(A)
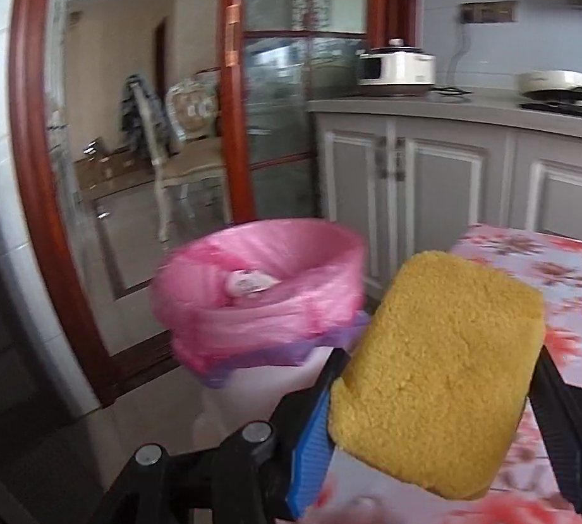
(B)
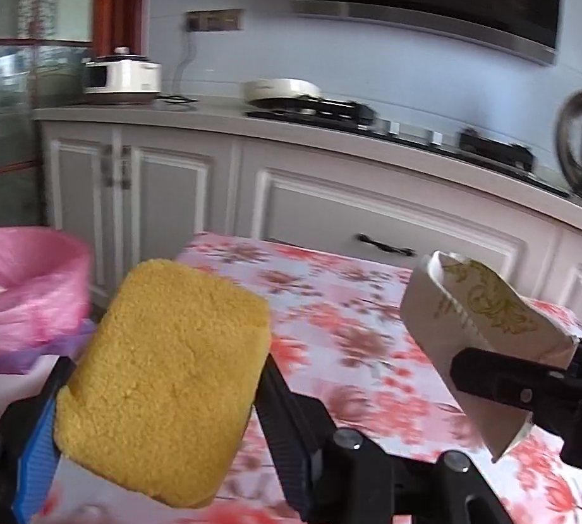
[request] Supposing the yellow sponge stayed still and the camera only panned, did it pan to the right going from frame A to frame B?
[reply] Yes.
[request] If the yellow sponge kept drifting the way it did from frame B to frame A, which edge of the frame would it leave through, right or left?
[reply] Right.
